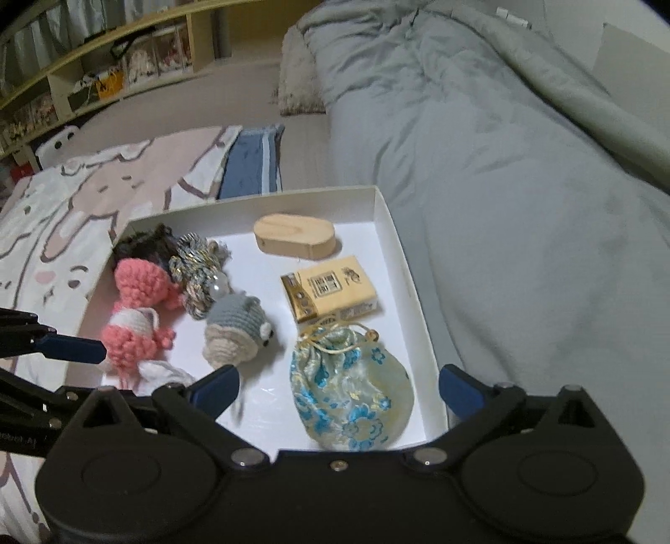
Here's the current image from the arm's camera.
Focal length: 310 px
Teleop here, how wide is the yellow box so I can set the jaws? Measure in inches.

About 2.9 inches, judging by the image.

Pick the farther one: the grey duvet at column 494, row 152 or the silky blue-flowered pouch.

The grey duvet, by depth.

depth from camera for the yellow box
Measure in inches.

10.7 inches or so.

